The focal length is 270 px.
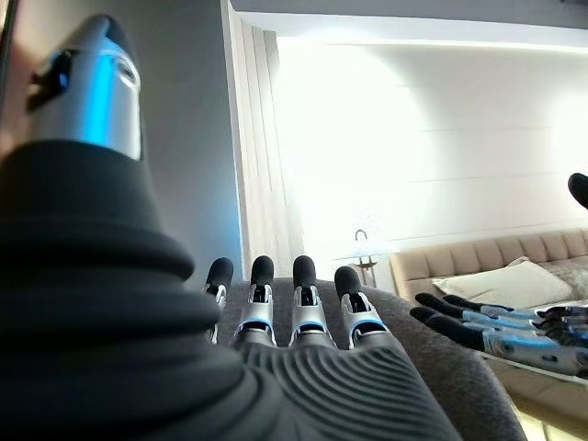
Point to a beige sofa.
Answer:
[497,265]

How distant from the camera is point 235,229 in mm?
824
